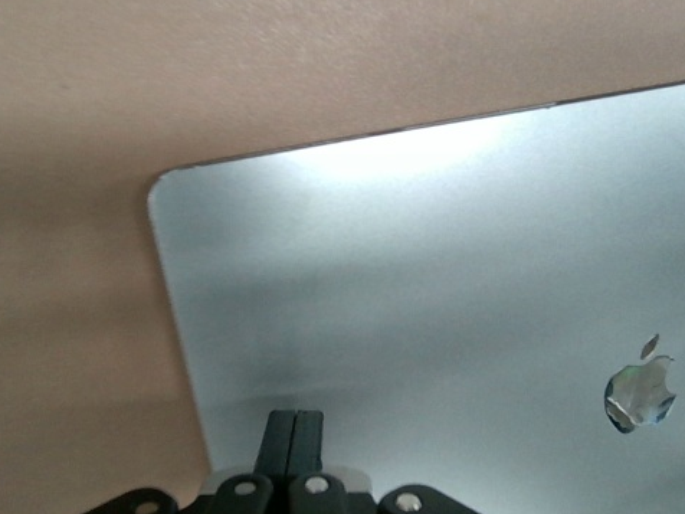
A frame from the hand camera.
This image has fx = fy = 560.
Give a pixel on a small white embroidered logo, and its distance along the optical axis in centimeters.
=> This image doesn't seem to have a small white embroidered logo in it.
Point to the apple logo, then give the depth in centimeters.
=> (639, 393), 21 cm
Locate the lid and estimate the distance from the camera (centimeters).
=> (471, 269), 18 cm
